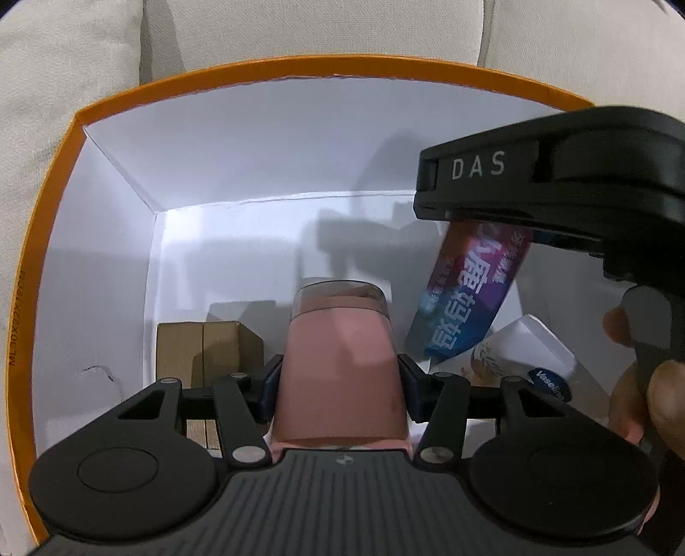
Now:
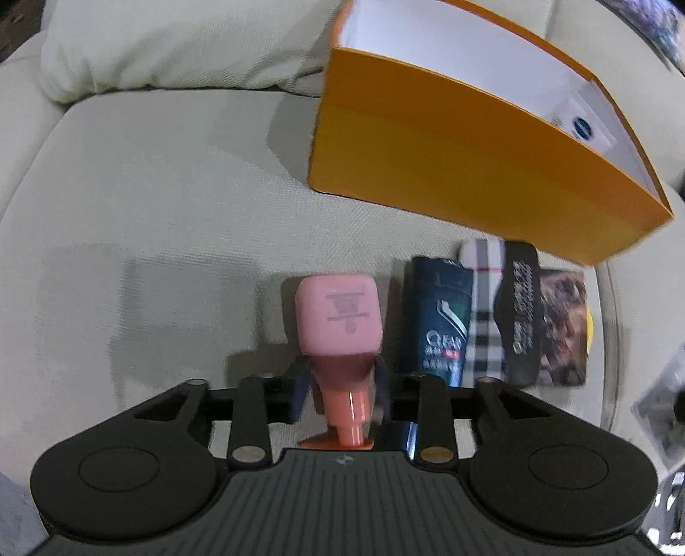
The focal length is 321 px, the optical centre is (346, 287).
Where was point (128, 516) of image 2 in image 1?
on the gripper
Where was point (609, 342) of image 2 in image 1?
hidden
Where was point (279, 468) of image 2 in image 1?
on the gripper
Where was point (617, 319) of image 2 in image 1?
hidden
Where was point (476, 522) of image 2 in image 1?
on the gripper
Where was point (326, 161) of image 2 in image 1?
hidden
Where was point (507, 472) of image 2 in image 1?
on the gripper
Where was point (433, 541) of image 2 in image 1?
on the gripper
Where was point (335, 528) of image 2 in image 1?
on the gripper
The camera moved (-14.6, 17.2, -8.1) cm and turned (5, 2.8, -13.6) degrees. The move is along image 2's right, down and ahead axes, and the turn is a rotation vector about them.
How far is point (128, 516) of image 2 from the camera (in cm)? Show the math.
Same point in image 1: it moves with the camera, so can't triangulate
Depth by eye ~ 3.5 cm
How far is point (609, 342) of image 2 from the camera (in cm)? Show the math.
Same point in image 1: hidden, so can't triangulate
Depth by eye ~ 22.5 cm
